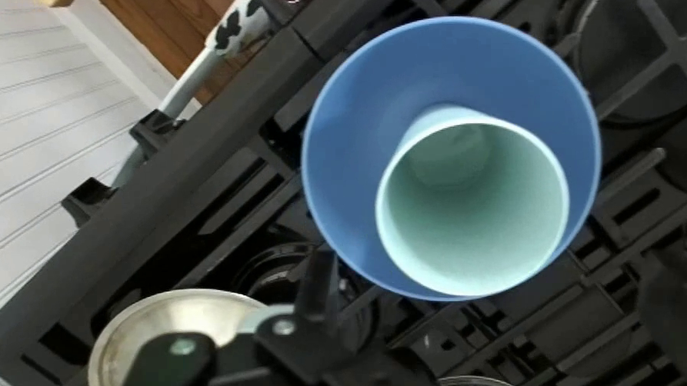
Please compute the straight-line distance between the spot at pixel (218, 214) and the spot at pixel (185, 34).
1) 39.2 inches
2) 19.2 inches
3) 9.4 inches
1
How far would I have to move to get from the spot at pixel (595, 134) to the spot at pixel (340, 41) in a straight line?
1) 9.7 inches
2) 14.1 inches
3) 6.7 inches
3
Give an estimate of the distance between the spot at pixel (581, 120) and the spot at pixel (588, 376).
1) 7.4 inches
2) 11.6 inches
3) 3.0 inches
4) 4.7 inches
2
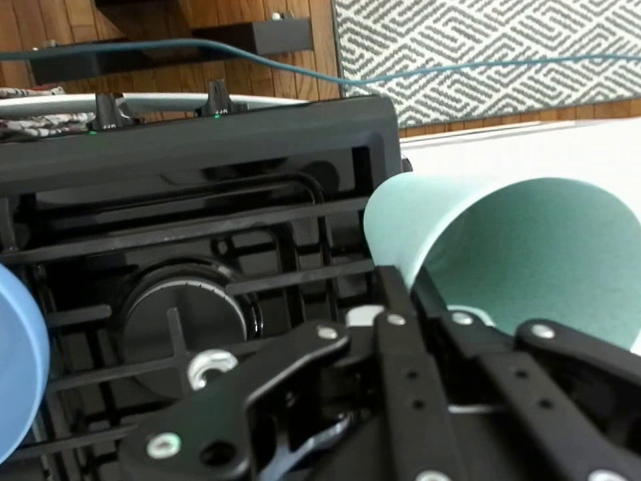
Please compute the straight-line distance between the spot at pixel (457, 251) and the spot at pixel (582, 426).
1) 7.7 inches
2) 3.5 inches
1
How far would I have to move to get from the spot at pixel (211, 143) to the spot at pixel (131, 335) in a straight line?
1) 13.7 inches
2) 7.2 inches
2
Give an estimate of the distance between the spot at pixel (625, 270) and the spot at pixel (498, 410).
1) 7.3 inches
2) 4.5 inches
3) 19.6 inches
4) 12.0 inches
2
